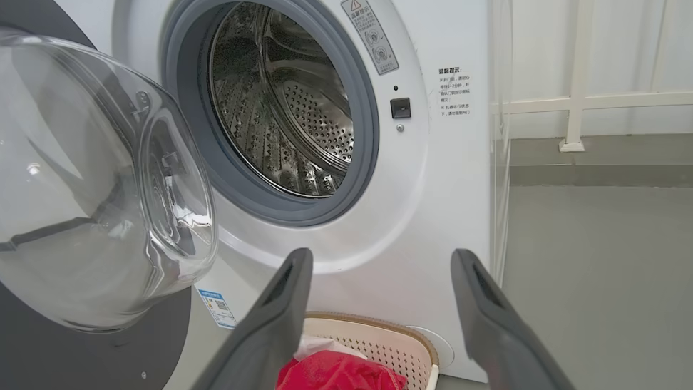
what is distance between the surface at column 320, row 116 and the surface at column 219, row 297 Answer: About 43.3 cm, straight-line.
I wonder if the surface at column 454, row 25 is further away from the camera than the surface at column 232, row 140. Answer: No
Depth reading at the surface at column 635, row 83? Answer: 99.4 cm from the camera.
Measure how far the surface at column 635, row 83 and the surface at column 425, row 6 are from each other. Answer: About 105.9 cm apart.
Can you tell if the surface at column 320, row 116 is more than 110 cm away from the camera? Answer: No
